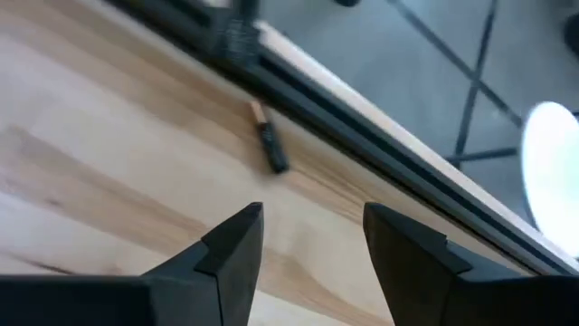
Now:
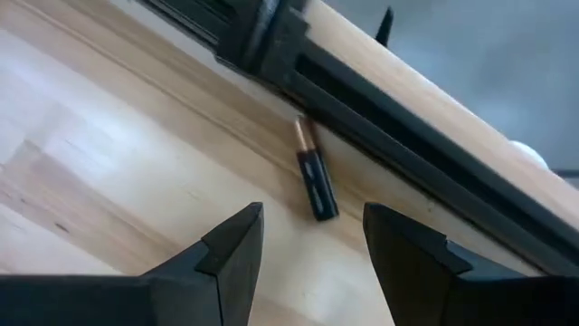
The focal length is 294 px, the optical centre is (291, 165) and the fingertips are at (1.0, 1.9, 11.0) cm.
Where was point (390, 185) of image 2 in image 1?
[326, 150]
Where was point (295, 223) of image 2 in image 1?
[256, 178]
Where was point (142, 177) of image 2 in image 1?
[129, 152]
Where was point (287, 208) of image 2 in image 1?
[250, 168]
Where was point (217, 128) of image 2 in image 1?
[190, 109]
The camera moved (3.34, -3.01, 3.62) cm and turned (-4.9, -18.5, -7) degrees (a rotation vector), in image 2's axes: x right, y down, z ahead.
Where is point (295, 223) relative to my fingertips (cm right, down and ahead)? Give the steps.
In image 1: (256, 178)
Lens distortion: small
Corrected for the turn = (256, 178) rotated by (4.9, 18.5, 7) degrees = (352, 154)
Parallax in y = 154 − 223 = -69 px
Pixels from centre = 154 − 165 = -11 px
Depth = (focal length × move down − pixels from centre × move ahead) / parallax = (294 × (-3.01) − (-11) × 3.62) / (-69) = (-884.94 − (-39.82)) / (-69) = -845.12 / (-69) = 12.2 cm
Right of the camera = (x − centre x) × depth / focal length = (295 − 291) × 12.2 / 294 = 0.2 cm
Down from the camera = (y − centre y) × depth / focal length = (223 − 165) × 12.2 / 294 = 2.4 cm
From the fingertips = (right, down, depth) − fingertips = (0.2, 2.4, 12.2) − (1.0, 1.9, 11.0) = (-0.8, 0.5, 1.2) cm
If I closed now, would that point be between the fingertips? maybe
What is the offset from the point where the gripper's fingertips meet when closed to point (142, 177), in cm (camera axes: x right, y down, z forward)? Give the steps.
In image 1: (129, 152)
Lens distortion: small
Corrected for the turn = (129, 152) rotated by (4.9, 18.5, 7) degrees = (240, 117)
Parallax in x = 240 − 142 = 98 px
Pixels from centre = 240 − 291 = -51 px
Depth = (focal length × move right − pixels from centre × move ahead) / parallax = (294 × 3.34 − (-51) × 3.62) / 98 = (981.96 − (-184.62)) / 98 = 1166.58 / 98 = 11.9 cm
Right of the camera = (x − centre x) × depth / focal length = (142 − 291) × 11.9 / 294 = -6.0 cm
Down from the camera = (y − centre y) × depth / focal length = (177 − 165) × 11.9 / 294 = 0.5 cm
From the fingertips = (right, down, depth) − fingertips = (-6.0, 0.5, 11.9) − (1.0, 1.9, 11.0) = (-7.0, -1.4, 0.9) cm
If I closed now, would that point be between the fingertips? no
